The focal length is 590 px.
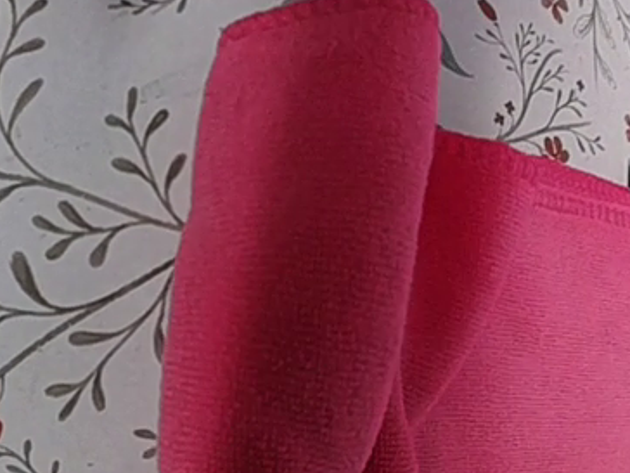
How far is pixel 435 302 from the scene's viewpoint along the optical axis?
13.3cm

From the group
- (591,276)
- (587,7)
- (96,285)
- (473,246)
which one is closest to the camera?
(96,285)

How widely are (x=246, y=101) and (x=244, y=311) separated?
3.5 cm

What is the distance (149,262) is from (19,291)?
0.028 meters

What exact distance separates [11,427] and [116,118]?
0.230 feet

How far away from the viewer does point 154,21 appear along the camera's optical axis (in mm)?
128

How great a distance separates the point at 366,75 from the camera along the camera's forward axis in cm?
8.7

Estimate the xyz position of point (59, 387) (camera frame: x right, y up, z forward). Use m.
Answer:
(-0.052, -0.031, 0.110)

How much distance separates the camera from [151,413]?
11.8cm

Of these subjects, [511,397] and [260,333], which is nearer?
[260,333]

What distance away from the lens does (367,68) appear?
0.087 m

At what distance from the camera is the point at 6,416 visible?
0.344 feet

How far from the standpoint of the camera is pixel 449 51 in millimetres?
163

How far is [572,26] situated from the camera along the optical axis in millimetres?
190

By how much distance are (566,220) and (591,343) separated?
36 millimetres

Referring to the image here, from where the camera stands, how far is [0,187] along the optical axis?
0.361ft

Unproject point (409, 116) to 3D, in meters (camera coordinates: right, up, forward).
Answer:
(0.014, 0.018, 0.088)

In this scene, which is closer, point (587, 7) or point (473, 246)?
point (473, 246)

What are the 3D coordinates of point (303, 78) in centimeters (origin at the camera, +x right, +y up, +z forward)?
(-0.1, 2.4, 8.8)

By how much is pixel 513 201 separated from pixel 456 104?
0.033 m

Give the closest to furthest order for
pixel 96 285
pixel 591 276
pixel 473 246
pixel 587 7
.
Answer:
pixel 96 285 < pixel 473 246 < pixel 591 276 < pixel 587 7

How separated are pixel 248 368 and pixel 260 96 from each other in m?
0.042
